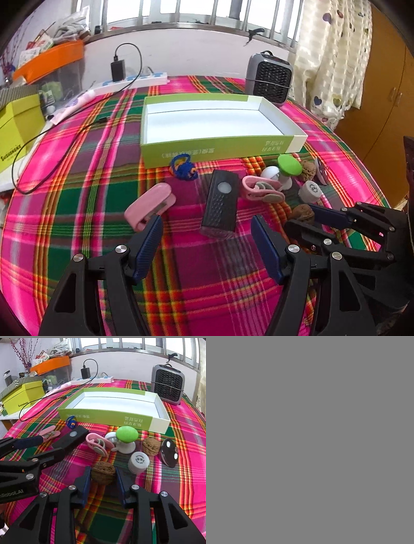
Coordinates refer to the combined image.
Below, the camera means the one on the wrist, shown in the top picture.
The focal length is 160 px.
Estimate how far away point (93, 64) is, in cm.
37.6
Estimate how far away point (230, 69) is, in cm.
55.3
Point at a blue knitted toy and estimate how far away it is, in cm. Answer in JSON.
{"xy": [183, 168], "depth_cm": 16.1}
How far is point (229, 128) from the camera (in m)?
0.250
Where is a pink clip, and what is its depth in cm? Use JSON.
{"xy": [150, 203], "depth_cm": 12.2}
